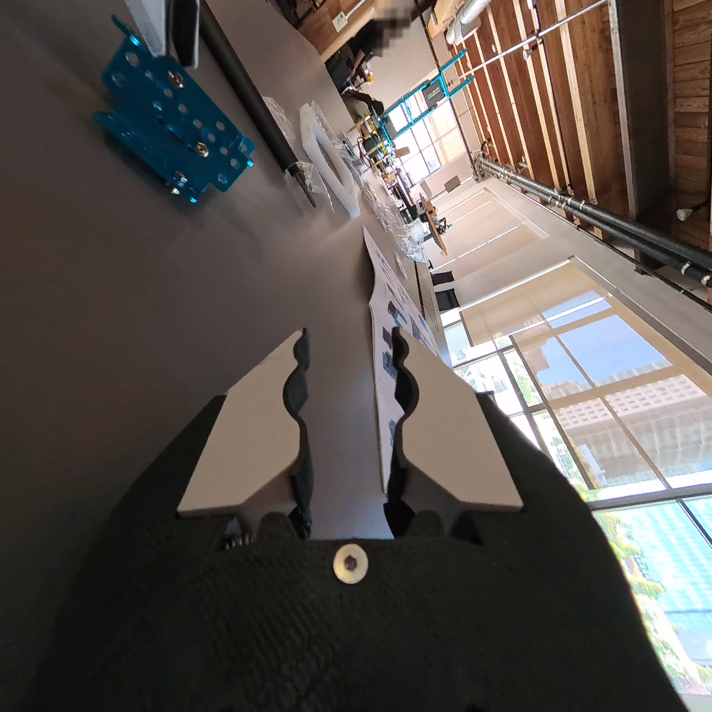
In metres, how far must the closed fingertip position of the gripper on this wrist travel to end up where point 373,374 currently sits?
0.129

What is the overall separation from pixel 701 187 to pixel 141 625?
4797 mm

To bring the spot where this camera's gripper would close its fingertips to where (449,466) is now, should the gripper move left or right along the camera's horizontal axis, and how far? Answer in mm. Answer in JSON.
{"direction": "right", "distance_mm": 24}

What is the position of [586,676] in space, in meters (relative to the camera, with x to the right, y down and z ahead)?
(0.030, 0.042, 0.039)

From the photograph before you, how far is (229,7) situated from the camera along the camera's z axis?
0.325m

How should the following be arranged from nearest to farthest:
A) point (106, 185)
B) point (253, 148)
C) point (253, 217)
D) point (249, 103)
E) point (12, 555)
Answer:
point (12, 555) → point (106, 185) → point (253, 148) → point (253, 217) → point (249, 103)

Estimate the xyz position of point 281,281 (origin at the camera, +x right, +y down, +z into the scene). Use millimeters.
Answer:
(-50, -50, 200)

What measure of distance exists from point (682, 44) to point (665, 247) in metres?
1.660

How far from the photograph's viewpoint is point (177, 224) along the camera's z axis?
0.458 feet

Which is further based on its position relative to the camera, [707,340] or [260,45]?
[707,340]

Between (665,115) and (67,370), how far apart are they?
15.697ft

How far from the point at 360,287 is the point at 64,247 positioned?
270 millimetres

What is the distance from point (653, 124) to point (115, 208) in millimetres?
4703

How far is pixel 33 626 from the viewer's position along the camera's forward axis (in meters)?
0.062

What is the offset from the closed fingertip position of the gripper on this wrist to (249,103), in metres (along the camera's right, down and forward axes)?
(-0.089, -0.201, 0.099)

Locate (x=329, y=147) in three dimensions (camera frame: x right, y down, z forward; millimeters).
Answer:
(-40, -315, 452)

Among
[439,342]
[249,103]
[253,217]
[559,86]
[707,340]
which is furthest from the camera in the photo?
[559,86]

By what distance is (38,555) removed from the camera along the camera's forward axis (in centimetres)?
6.7

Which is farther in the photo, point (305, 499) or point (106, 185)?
point (106, 185)

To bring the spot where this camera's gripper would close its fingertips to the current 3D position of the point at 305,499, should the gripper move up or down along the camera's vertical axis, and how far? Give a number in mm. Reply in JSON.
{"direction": "down", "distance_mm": 51}

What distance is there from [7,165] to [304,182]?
25.6 centimetres

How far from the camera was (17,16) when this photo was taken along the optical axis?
111mm

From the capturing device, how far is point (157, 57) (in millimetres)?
123

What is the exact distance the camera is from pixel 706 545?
2.260 m

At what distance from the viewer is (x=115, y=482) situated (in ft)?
0.273

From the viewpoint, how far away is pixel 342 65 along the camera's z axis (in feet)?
8.490

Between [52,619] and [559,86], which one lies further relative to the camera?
[559,86]
